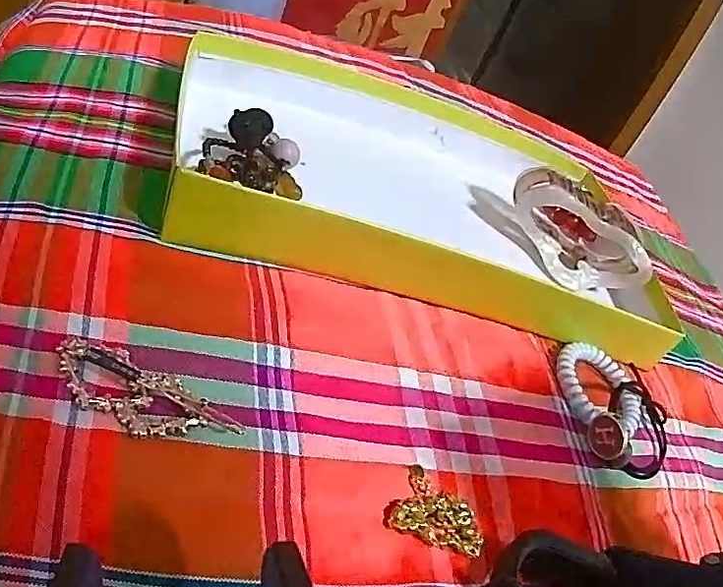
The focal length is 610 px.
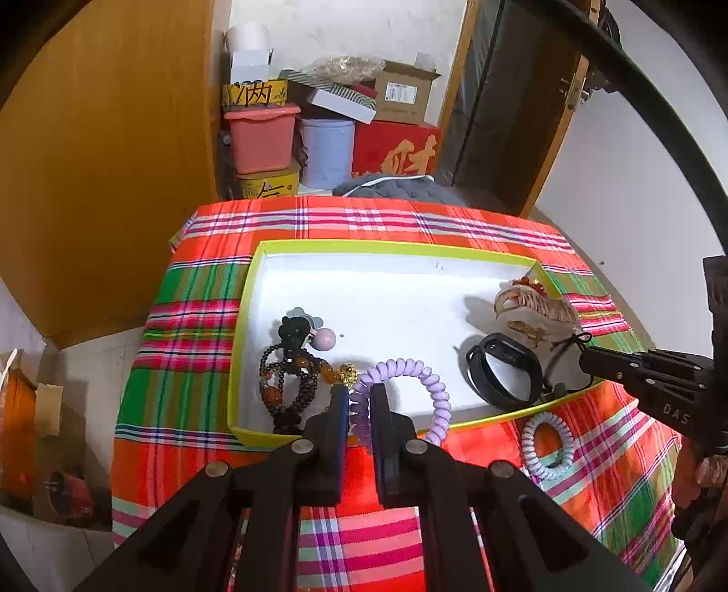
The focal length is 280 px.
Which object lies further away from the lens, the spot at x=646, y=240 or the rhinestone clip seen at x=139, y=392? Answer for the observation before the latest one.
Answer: spot at x=646, y=240
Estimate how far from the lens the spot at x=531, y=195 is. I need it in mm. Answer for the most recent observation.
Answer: 977
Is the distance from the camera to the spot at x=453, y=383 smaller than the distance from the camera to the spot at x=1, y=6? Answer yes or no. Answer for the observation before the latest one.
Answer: Yes
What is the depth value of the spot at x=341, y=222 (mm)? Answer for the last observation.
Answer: 296
